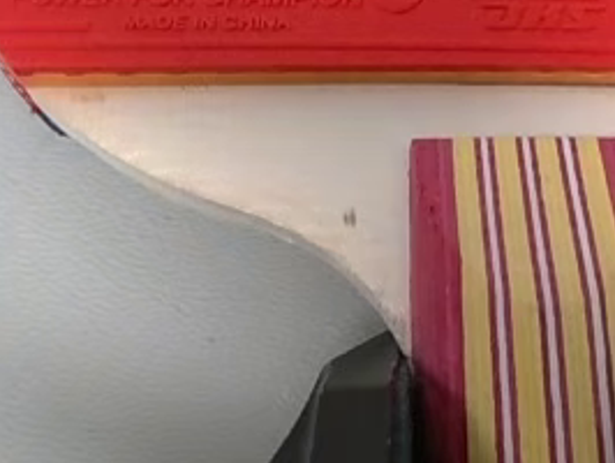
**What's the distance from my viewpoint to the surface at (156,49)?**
It's about 10.2 cm away.

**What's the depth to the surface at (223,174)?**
The depth is 9.8 cm.

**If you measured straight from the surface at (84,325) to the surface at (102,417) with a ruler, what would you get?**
Roughly 1.1 cm.

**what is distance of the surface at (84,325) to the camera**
The depth is 10.8 cm.

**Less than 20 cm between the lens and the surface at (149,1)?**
Yes.

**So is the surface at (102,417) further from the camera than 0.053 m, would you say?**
Yes.

